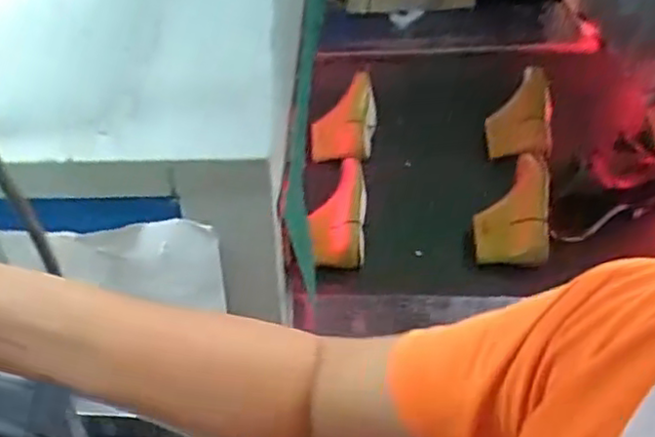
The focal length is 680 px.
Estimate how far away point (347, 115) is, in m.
1.254
